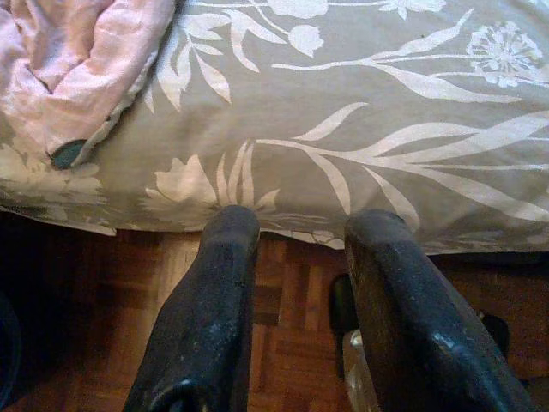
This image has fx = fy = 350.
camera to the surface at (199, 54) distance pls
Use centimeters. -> 26.0 centimeters
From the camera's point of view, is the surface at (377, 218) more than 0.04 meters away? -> yes
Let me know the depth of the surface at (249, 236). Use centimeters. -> 8.4 centimeters
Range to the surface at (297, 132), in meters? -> 0.254 meters
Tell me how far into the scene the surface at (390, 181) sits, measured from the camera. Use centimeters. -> 25.5 centimeters
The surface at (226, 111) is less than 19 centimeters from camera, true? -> no
